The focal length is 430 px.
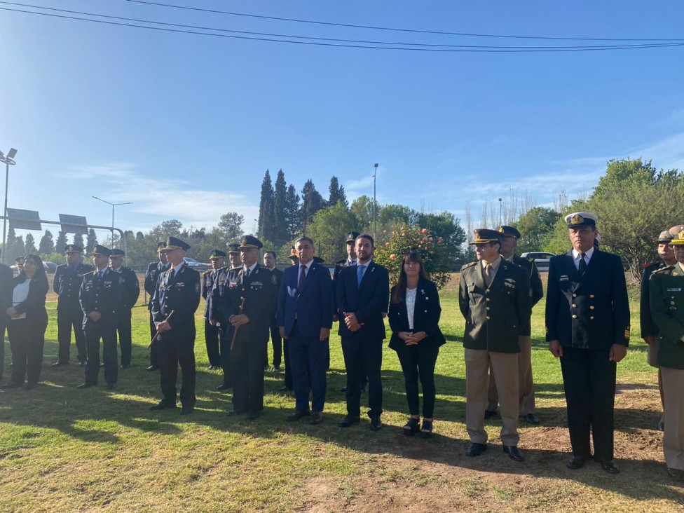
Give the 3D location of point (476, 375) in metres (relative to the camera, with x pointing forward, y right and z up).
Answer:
(4.38, 1.37, -1.21)

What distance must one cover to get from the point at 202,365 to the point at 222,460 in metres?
4.93

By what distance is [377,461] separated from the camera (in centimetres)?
408

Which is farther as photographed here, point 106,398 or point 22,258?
point 22,258

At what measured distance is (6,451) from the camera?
450 cm

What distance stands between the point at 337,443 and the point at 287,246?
175 feet

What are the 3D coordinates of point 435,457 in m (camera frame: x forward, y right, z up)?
(4.17, 0.91, -1.95)

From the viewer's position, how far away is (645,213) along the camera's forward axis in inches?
1068

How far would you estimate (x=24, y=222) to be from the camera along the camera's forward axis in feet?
92.4

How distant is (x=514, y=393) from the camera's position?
4219 millimetres

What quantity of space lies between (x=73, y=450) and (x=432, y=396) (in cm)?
384

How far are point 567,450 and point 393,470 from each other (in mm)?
1746

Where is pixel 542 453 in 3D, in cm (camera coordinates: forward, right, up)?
(414, 194, -190)

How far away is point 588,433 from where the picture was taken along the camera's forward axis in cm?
389

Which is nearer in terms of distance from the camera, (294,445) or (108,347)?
(294,445)

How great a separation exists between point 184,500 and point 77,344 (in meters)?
6.97

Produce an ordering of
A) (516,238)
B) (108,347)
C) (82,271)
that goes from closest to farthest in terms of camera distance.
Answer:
(516,238), (108,347), (82,271)

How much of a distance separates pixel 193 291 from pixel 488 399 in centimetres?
419

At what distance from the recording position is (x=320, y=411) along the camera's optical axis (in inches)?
205

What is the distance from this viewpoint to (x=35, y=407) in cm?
599

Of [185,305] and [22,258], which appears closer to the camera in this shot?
[185,305]

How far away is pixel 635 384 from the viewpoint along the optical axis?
644cm

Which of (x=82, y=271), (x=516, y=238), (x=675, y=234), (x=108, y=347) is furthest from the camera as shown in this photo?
(x=82, y=271)
